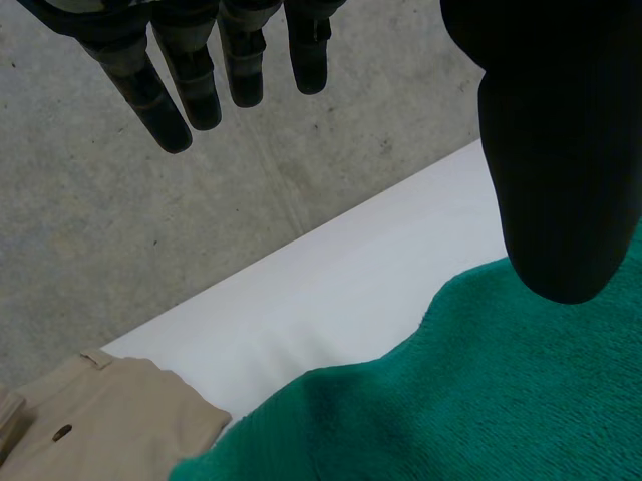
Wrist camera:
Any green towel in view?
yep

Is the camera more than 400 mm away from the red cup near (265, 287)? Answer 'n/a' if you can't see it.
n/a

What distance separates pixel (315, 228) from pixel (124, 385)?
383 mm

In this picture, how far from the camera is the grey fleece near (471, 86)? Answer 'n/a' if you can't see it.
n/a

